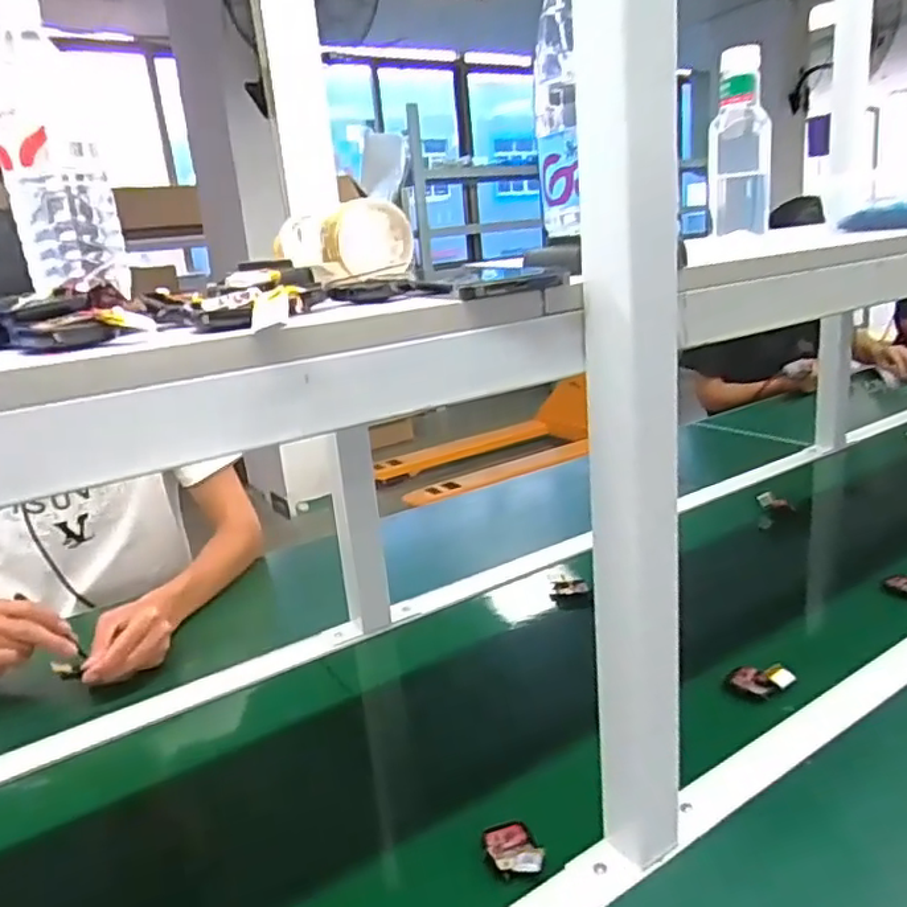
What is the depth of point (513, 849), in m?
0.55
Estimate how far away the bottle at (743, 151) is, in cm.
84.3
